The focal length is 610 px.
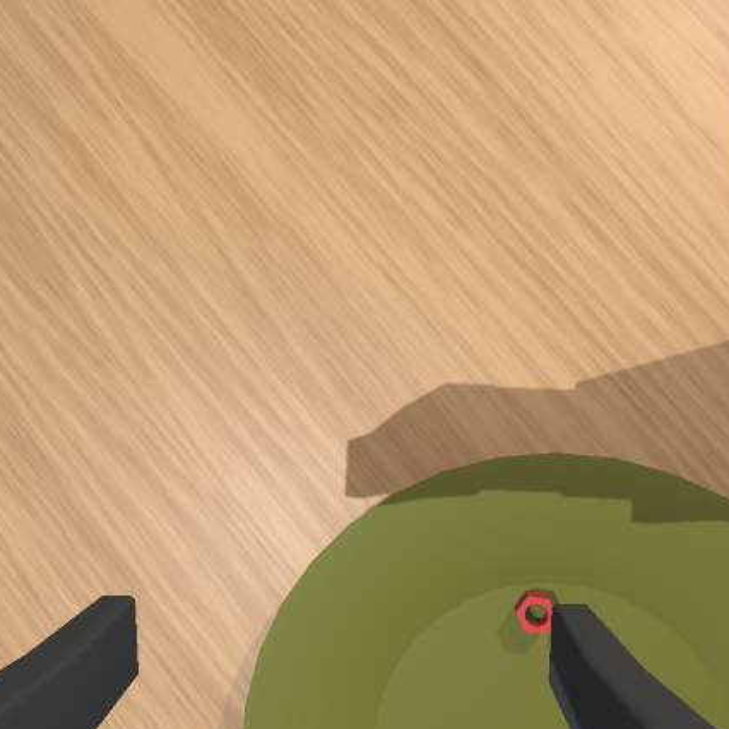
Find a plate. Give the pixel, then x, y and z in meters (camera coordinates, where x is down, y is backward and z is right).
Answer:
[457, 700], at (0.126, -0.219, 0.035)

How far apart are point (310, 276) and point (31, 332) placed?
120mm

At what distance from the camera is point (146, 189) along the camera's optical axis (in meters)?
0.254

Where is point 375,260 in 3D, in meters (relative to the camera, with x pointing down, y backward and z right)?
(-0.040, -0.239, 0.004)

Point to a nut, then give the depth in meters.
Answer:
(534, 623), 0.213 meters

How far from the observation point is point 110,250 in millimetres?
254

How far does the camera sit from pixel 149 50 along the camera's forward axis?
0.258 meters

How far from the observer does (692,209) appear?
0.224 meters

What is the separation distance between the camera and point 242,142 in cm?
25.0

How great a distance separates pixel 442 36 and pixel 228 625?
0.800ft

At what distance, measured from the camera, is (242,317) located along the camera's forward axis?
245 millimetres

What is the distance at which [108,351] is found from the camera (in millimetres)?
251

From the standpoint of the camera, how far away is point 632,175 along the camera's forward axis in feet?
0.748

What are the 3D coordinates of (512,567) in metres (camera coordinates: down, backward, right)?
(0.074, -0.217, 0.054)
